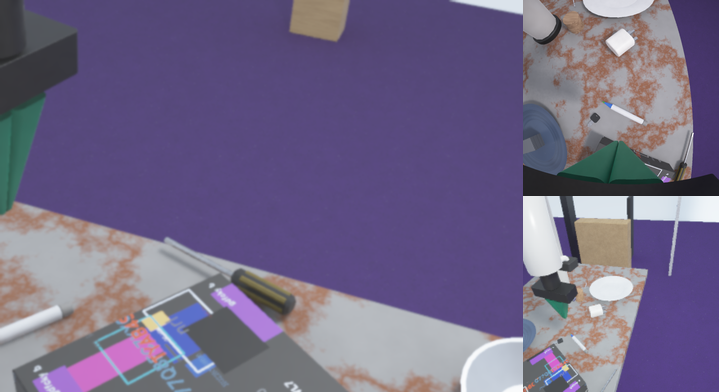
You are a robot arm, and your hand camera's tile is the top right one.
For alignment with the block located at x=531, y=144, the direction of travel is left.
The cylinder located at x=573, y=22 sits 0.257 m from the gripper's fingertips.
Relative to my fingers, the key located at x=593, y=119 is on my left.
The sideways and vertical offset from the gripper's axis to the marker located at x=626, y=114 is 0.008 m to the right and 0.009 m up.
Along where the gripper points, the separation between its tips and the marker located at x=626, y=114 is 0.126 m.
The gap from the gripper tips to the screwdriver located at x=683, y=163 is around 0.219 m.
